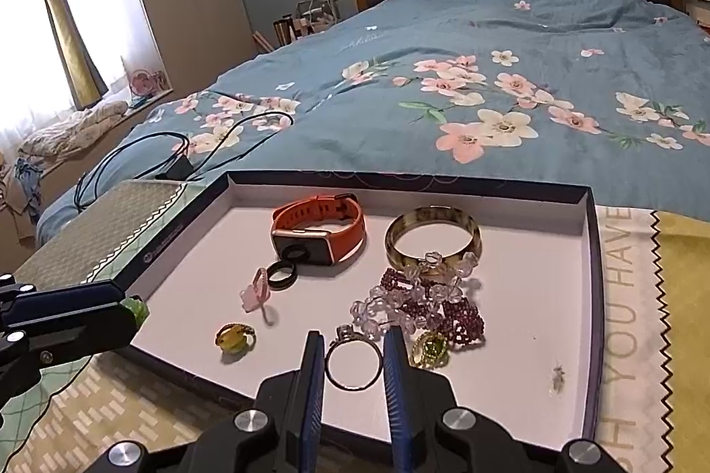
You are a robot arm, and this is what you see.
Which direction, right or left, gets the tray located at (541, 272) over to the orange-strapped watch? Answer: left
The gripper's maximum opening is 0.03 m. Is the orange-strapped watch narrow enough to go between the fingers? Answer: no
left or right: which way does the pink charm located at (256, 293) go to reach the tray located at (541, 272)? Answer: right
